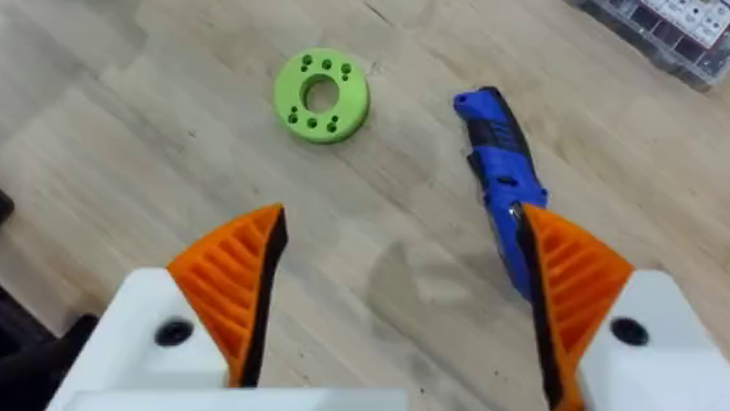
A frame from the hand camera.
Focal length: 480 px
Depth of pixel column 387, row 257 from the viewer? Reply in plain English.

The camera is 0.460 meters from pixel column 387, row 257.

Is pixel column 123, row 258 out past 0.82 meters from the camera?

no

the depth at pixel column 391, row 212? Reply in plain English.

Looks like 0.462 meters.

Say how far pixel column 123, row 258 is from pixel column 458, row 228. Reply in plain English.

Looks like 0.332 meters.

